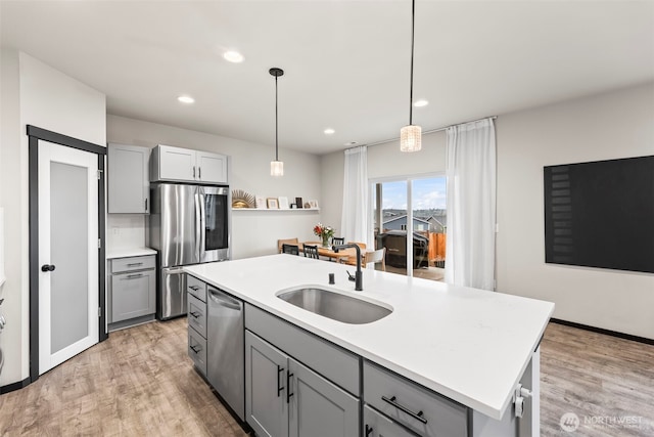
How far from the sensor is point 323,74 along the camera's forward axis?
112 inches

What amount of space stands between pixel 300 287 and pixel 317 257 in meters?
2.02

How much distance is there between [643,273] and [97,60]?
5.84 m

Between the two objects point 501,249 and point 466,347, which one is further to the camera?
point 501,249

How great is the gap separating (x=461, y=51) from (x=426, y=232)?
321cm

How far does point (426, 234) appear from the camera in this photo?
201 inches

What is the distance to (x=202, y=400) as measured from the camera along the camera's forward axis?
2195mm

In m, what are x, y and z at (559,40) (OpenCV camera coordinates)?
(1.85, -1.41, 2.28)

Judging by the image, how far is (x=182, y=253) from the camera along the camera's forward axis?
390cm

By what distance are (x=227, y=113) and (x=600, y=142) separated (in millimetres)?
4583

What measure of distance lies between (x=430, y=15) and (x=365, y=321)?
6.94 feet

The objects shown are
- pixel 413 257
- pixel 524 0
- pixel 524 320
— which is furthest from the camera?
pixel 413 257

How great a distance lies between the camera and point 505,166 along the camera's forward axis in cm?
403

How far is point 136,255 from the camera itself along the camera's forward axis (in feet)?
11.7

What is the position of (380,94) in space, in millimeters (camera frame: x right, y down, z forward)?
(625, -1441, 3342)

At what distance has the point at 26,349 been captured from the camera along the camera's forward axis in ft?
7.91

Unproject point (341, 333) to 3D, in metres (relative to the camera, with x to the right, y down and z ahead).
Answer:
(0.06, 0.48, 1.20)

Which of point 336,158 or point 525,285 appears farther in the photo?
point 336,158

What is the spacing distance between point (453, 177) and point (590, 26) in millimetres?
2509

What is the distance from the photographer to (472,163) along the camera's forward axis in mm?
4301

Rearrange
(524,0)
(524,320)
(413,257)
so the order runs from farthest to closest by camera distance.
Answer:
(413,257)
(524,0)
(524,320)

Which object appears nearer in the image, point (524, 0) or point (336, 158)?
point (524, 0)

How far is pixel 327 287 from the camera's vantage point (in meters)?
1.98
